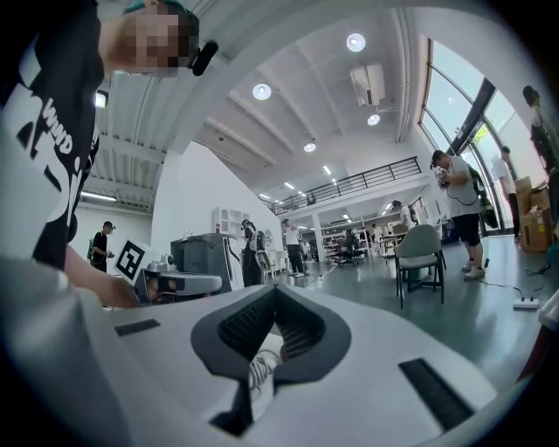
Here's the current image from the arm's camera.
Which lies at the greater depth: the point at <209, 171> or the point at <281, 124>? Answer in JSON. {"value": "point at <281, 124>"}
Please report the distance between the lens and the point at <281, 127>. Measure in centimetres. Answer in JSON. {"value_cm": 549}
Between the point at <387, 125> and the point at <271, 168>, what's closest to the camera? Answer in JSON. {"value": "point at <387, 125>"}
Estimate, in the real 3D scene, the distance from the point at <281, 127> to the point at <396, 175>. Measure in centimetres. Answer in JSON. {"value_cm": 552}
distance camera the point at <387, 159>
Measure in centimetres. Answer in JSON. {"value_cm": 452}
